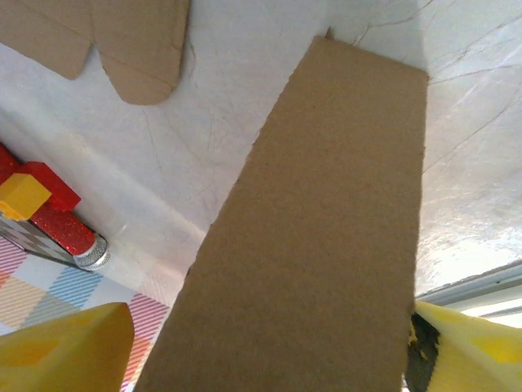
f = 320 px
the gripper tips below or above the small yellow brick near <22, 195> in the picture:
Below.
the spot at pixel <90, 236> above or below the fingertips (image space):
Above.
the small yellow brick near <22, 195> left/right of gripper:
Left.
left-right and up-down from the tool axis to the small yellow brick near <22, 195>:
Left by 9.9 inches, down by 2.9 inches.
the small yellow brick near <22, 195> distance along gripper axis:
9.2 inches.
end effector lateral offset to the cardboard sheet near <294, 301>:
Right by 0.3 inches.
